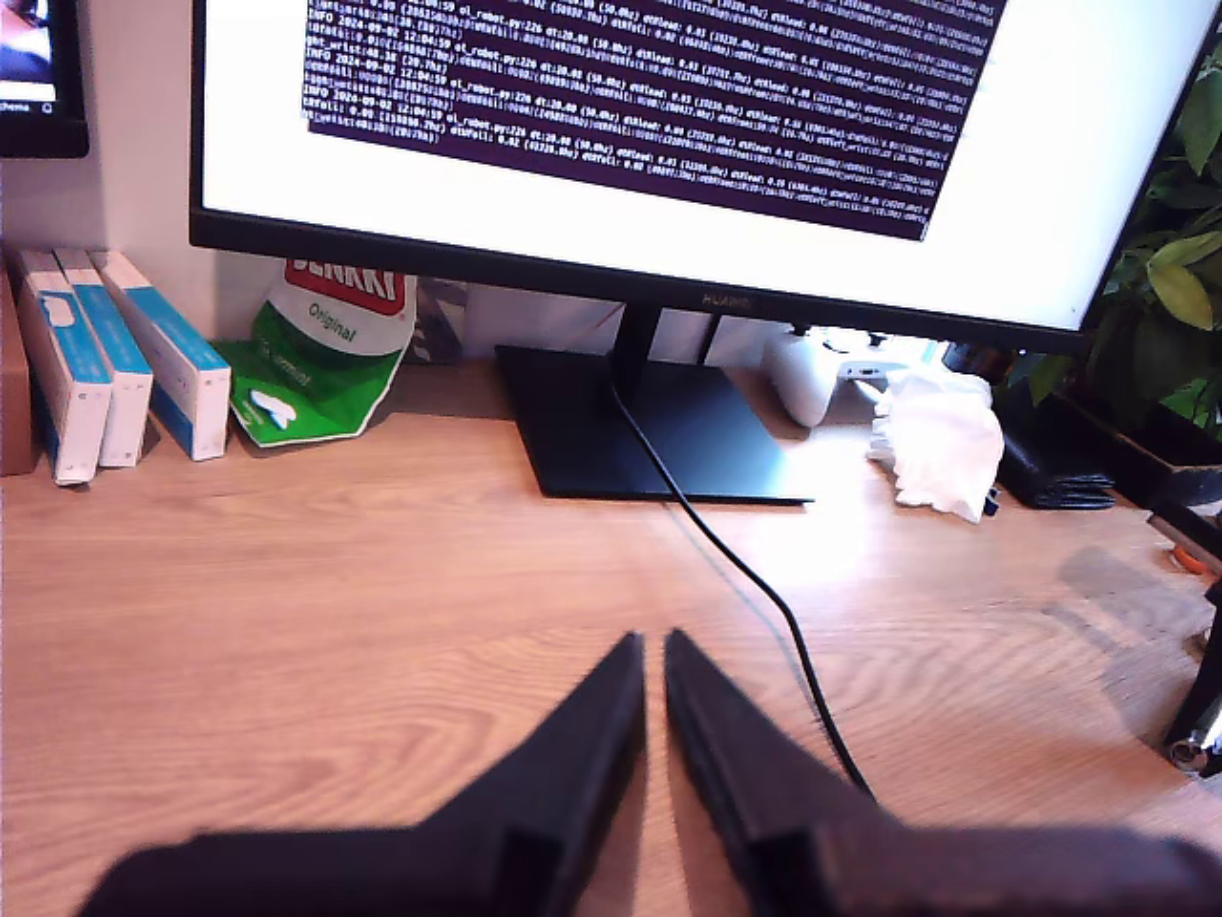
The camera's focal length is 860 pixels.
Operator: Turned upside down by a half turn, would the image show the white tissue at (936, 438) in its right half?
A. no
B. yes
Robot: A. no
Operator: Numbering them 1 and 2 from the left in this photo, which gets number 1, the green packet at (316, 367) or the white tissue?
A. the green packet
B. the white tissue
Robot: A. the green packet
